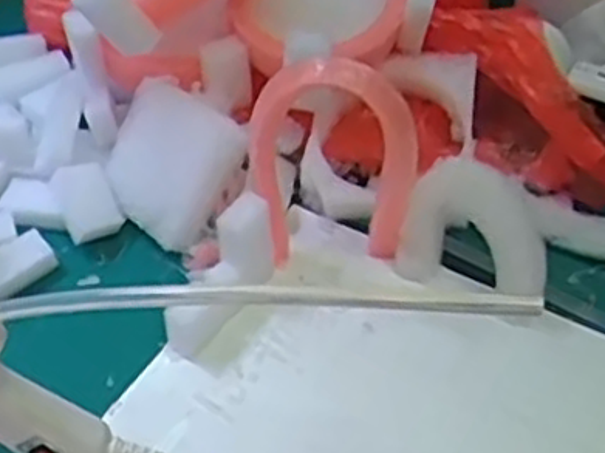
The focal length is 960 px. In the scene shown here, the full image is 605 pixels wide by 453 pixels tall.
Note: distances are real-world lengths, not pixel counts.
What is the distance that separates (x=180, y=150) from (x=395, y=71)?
13.4cm

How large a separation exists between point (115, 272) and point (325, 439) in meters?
0.160

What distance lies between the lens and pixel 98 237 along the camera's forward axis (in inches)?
21.03

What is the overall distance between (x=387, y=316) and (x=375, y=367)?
2.9 cm

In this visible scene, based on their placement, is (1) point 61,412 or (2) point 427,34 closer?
(1) point 61,412

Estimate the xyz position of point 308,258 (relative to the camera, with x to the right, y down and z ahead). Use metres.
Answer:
(0.003, 0.017, 0.513)

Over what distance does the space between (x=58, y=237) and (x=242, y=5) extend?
7.09 inches

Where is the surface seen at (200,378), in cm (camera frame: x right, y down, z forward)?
(-4.9, 7.3, 46.0)

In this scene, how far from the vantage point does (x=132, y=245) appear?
0.530 m

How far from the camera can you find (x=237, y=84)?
0.544 meters

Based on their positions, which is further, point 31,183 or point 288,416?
point 31,183

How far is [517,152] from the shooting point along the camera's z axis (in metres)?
0.543

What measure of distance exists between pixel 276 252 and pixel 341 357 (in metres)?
0.067

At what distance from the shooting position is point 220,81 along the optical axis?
539mm

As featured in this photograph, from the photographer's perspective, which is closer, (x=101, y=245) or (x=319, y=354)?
(x=319, y=354)

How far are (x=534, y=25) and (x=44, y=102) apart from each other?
0.300 m

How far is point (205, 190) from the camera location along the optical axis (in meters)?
0.517

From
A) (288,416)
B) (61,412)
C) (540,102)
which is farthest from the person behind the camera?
(540,102)

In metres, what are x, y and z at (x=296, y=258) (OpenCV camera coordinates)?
(-0.003, 0.017, 0.513)

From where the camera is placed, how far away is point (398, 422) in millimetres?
446

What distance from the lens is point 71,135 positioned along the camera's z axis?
56.8 cm

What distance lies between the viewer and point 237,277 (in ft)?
1.575

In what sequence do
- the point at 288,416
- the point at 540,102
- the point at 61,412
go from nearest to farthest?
the point at 61,412 < the point at 288,416 < the point at 540,102
